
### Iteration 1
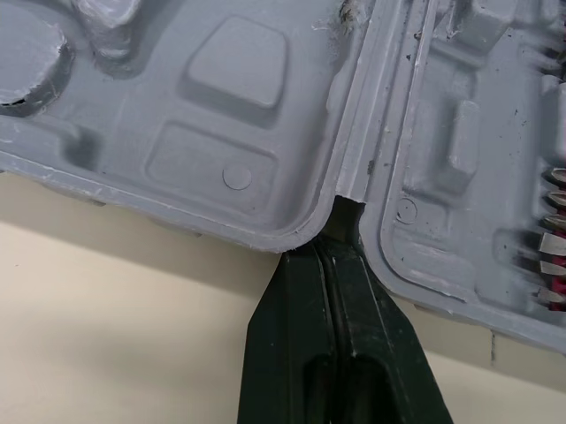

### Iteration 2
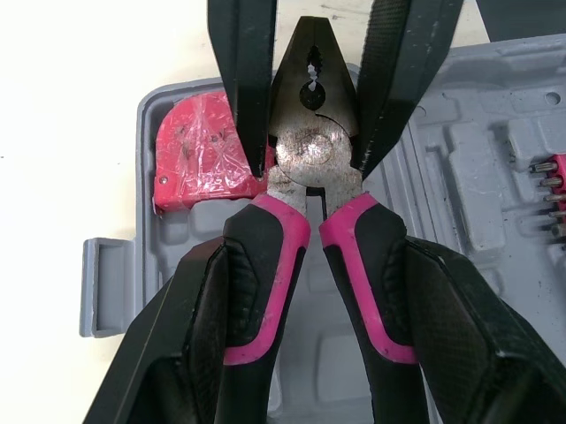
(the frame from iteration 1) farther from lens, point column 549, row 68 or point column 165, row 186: point column 549, row 68
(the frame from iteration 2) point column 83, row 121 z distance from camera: 20 centimeters
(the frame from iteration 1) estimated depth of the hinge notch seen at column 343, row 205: 9 centimeters
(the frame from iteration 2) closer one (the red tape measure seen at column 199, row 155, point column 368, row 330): point column 368, row 330
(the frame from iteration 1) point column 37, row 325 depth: 9 centimeters
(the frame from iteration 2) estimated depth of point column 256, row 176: 10 centimeters
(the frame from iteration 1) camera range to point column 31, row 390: 8 centimeters
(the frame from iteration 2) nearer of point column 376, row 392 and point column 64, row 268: point column 376, row 392
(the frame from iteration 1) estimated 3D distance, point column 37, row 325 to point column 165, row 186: 5 centimeters
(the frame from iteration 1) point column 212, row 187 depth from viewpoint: 9 centimeters
